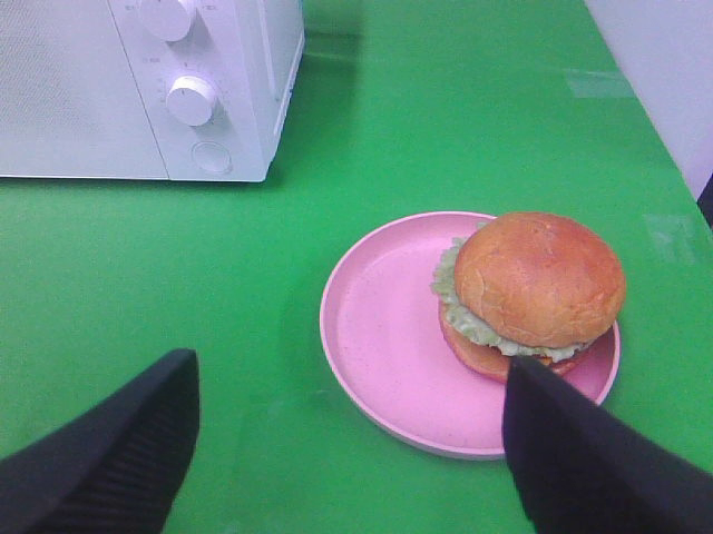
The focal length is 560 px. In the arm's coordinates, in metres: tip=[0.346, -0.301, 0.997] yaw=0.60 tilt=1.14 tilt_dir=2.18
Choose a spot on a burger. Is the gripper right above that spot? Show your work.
Burger: pixel (533, 286)
Where the gripper would land: below the picture
Gap right in the picture ≈ 0.107 m
Gap up in the picture ≈ 0.153 m
Picture right, in the arm's axes = (cos(yaw), sin(yaw)) = (cos(0.60), sin(0.60)) = (0.825, 0.565)
Picture up, in the arm's axes = (-sin(yaw), cos(yaw)) = (-0.565, 0.825)
Move = gap right · picture right + gap up · picture up = 0.107 · (0.825, 0.565) + 0.153 · (-0.565, 0.825) = (0.002, 0.187) m
New position = tip + move = (0.346, -0.301) + (0.002, 0.187) = (0.348, -0.114) m
Distance to move = √(0.002² + 0.187²) = 0.187 m
Lined up (within 0.02 m)? 0.187 ≥ 0.02, so no
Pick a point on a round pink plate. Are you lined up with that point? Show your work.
Round pink plate: pixel (390, 356)
Where the gripper would land: below the picture
Gap right in the picture ≈ 0.027 m
Gap up in the picture ≈ 0.166 m
Picture right, in the arm's axes = (cos(yaw), sin(yaw)) = (cos(0.60), sin(0.60)) = (0.825, 0.565)
Picture up, in the arm's axes = (-sin(yaw), cos(yaw)) = (-0.565, 0.825)
Move = gap right · picture right + gap up · picture up = 0.027 · (0.825, 0.565) + 0.166 · (-0.565, 0.825) = (-0.072, 0.152) m
New position = tip + move = (0.346, -0.301) + (-0.072, 0.152) = (0.274, -0.149) m
Distance to move = √((-0.072)² + 0.152²) = 0.168 m
Lined up (within 0.02 m)? 0.168 ≥ 0.02, so no
